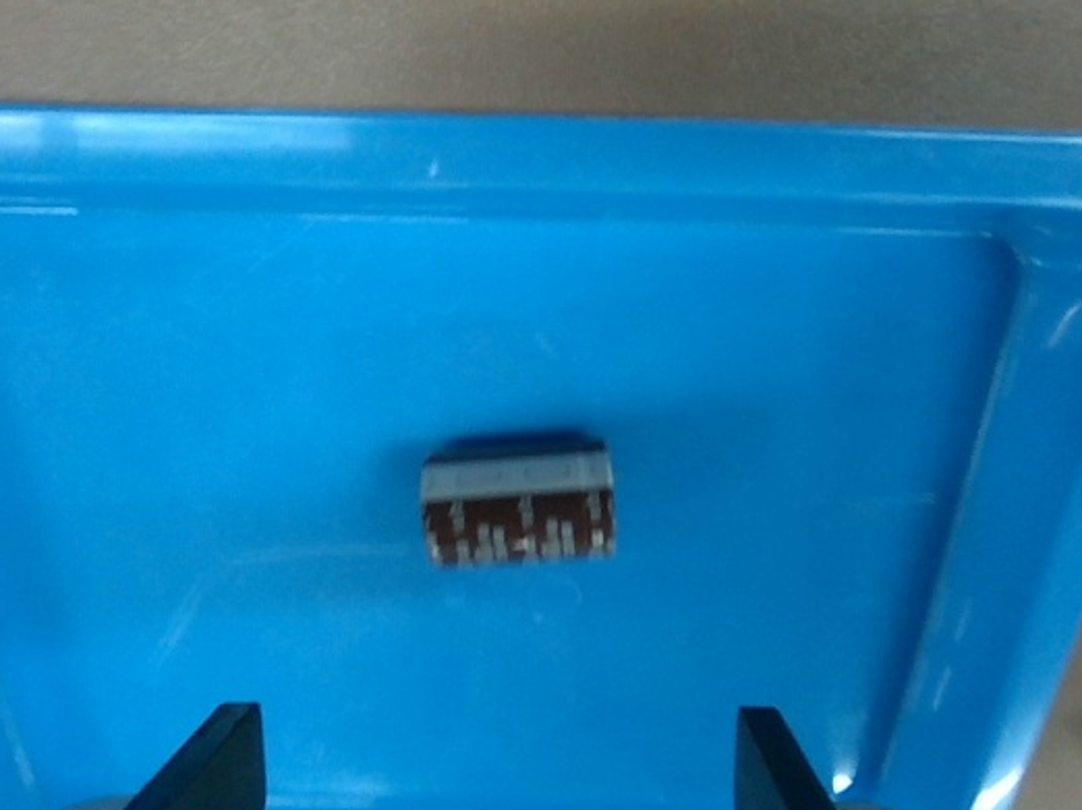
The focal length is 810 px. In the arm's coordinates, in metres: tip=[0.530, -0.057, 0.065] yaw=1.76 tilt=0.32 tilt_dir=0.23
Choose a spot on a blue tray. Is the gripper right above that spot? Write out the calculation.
Blue tray: pixel (871, 361)
Going straight down, the gripper lands at: (508, 562)
Offset right in the image ≈ 0.097 m
Offset up in the image ≈ 0.058 m
Image right, in the arm's axes = (cos(yaw), sin(yaw)) = (cos(1.76), sin(1.76)) = (-0.188, 0.982)
Image up, in the arm's axes = (-sin(yaw), cos(yaw)) = (-0.982, -0.188)
Move = offset right · image right + offset up · image up = 0.097 · (-0.188, 0.982) + 0.058 · (-0.982, -0.188) = (-0.075, 0.084) m
New position = tip + move = (0.530, -0.057) + (-0.075, 0.084) = (0.455, 0.027) m
Length of the move = √((-0.075)² + 0.084²) = 0.113 m
Lined up (within 0.02 m)? 0.113 ≥ 0.02, so no
